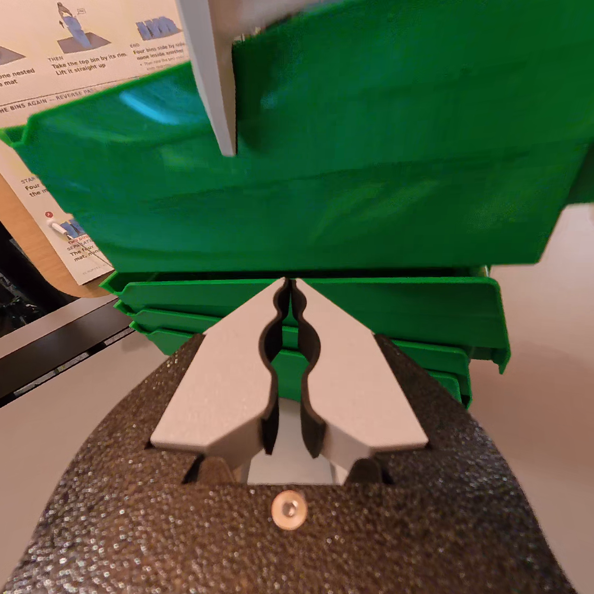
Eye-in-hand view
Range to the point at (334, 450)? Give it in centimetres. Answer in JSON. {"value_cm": 6.9}
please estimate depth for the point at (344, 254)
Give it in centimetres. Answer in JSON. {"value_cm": 15.7}
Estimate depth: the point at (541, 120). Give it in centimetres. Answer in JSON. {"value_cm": 9.8}
